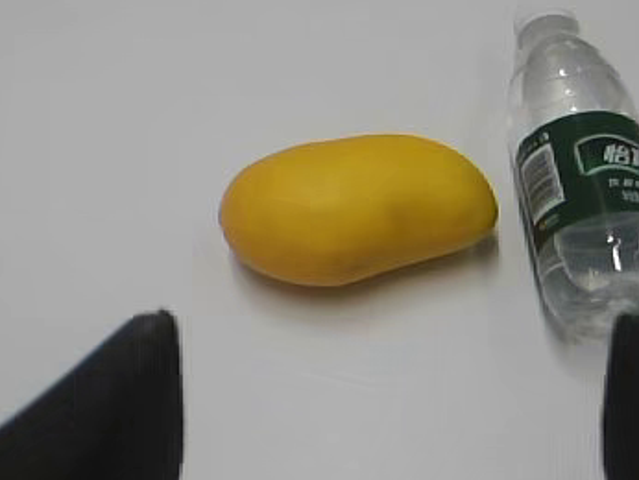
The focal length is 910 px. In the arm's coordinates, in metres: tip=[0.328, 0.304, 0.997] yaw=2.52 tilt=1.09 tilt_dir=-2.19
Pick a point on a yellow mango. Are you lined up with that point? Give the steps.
Yellow mango: at (353, 207)
Spot straight below the gripper: below the image
Offset right in the image: about -0.013 m
Offset up in the image: about 0.170 m
Image right, in the arm's axes = (cos(yaw), sin(yaw)) = (cos(2.52), sin(2.52)) = (-0.813, 0.582)
Image up, in the arm's axes = (-sin(yaw), cos(yaw)) = (-0.582, -0.813)
Move = offset right * image right + offset up * image up = -0.013 * (-0.813, 0.582) + 0.170 * (-0.582, -0.813) = (-0.088, -0.146) m
Goal = tip + move = (0.328, 0.304) + (-0.088, -0.146) = (0.240, 0.158) m
Length of the move = sqrt((-0.088)^2 + (-0.146)^2) = 0.170 m
Lined up (within 0.02 m)? 0.170 >= 0.02, so no
